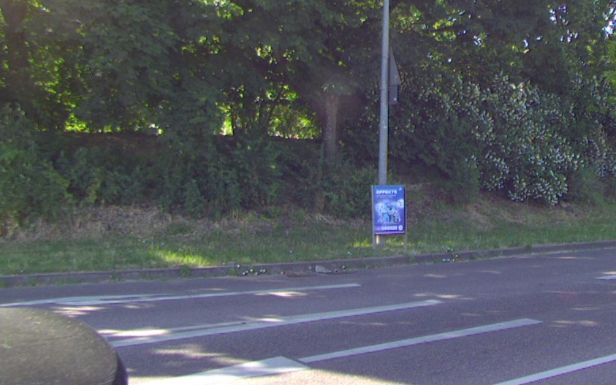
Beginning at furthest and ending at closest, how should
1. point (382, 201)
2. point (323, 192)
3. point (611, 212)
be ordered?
1. point (611, 212)
2. point (323, 192)
3. point (382, 201)

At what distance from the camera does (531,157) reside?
19397 millimetres

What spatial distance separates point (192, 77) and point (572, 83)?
1527 cm

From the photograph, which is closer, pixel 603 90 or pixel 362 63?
pixel 362 63

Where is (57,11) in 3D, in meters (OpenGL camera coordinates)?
(-3.94, 2.79, -12.06)

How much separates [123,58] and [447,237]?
22.8ft

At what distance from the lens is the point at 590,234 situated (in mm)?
15938

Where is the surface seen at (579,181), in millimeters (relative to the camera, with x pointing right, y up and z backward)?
(8086, 295, -20862)

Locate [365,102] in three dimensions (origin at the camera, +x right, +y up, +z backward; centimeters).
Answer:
(158, 231, -1932)

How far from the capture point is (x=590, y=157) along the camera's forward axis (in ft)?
78.4

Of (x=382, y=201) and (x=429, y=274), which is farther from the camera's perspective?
(x=382, y=201)

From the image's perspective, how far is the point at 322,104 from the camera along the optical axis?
16679mm

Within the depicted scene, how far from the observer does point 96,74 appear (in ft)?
47.0

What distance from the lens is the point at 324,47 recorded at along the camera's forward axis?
54.0 ft

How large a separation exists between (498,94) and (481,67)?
1087mm

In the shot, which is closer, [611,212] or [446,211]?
[446,211]

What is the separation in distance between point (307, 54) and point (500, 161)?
7807 millimetres

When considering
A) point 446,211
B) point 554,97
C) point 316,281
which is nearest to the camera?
point 316,281

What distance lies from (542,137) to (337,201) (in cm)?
858

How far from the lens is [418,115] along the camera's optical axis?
19.4 m

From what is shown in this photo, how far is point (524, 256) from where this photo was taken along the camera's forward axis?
529 inches

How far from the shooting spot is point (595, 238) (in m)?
15.5

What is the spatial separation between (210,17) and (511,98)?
11308 mm
